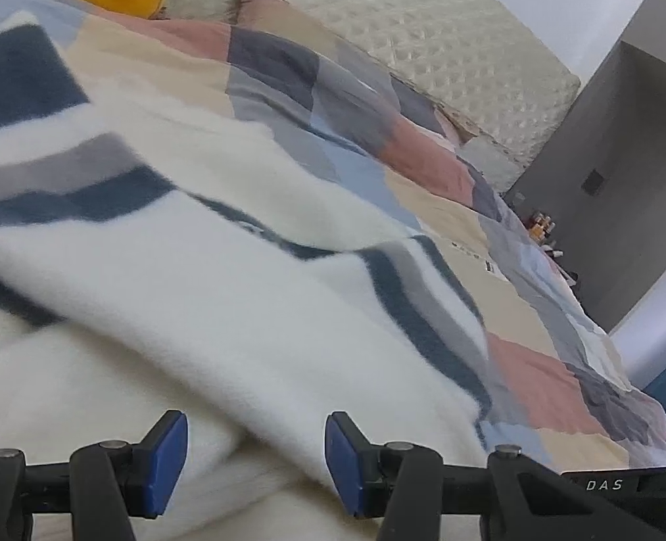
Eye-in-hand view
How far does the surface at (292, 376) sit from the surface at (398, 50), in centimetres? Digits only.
116.7
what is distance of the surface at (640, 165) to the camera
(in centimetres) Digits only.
158.0
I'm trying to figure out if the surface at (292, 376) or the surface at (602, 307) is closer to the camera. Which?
surface at (292, 376)
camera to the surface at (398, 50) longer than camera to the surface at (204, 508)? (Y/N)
Y.
